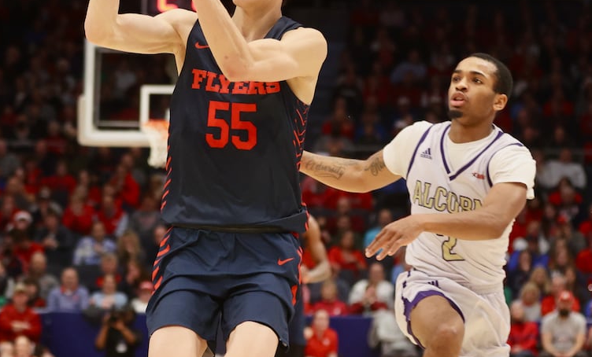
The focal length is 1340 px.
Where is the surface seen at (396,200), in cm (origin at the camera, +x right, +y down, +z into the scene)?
(143, 32, 1920)

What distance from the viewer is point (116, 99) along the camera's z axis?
1619cm

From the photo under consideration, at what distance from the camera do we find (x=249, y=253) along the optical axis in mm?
4754

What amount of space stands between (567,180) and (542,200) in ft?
1.58

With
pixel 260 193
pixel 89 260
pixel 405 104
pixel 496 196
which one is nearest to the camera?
pixel 260 193

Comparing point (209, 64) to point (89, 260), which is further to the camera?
point (89, 260)

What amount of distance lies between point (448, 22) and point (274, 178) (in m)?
20.1

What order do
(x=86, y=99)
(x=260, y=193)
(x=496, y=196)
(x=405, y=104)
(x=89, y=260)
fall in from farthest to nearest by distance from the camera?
(x=405, y=104)
(x=89, y=260)
(x=86, y=99)
(x=496, y=196)
(x=260, y=193)

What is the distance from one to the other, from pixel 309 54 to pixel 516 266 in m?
12.7

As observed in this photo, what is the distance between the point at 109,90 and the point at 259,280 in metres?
14.8

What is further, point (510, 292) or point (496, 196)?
point (510, 292)

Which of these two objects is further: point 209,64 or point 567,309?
point 567,309

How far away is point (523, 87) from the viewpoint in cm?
2245

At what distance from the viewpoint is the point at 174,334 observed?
15.0ft

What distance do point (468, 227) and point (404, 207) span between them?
44.5 ft

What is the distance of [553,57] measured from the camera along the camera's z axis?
906 inches

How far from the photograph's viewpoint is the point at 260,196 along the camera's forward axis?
478cm

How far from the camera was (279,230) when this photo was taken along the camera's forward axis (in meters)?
4.83

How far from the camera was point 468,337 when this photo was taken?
6204 millimetres

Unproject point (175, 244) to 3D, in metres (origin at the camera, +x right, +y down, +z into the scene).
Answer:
(-0.43, 0.24, 4.80)

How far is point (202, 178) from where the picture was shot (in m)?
4.79

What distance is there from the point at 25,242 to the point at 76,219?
1250mm

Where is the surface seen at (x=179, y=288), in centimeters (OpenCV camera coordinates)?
(-41, 39, 471)
